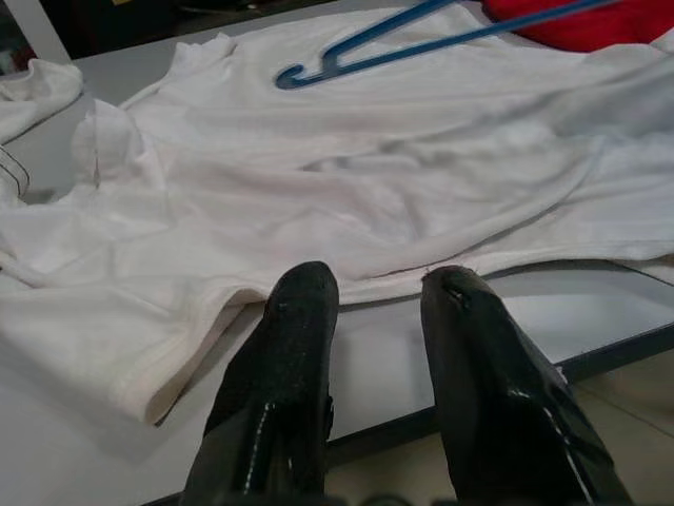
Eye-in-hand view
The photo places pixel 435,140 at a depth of 25 centimeters.
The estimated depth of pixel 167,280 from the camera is 18 centimeters.
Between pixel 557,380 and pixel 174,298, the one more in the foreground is pixel 557,380.
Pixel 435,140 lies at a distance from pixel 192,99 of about 22 centimeters.
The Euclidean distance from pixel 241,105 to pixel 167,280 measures 19 centimeters.
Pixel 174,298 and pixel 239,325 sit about 3 centimeters from each other.
